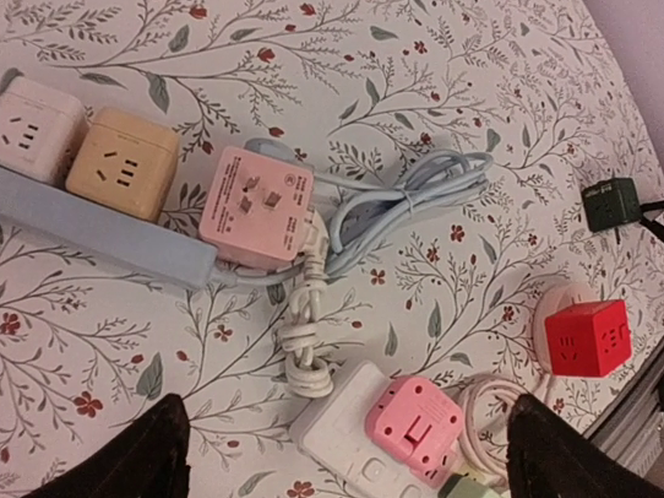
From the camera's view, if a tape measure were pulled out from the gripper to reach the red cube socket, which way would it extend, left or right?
right

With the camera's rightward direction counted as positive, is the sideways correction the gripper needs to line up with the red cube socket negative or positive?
positive

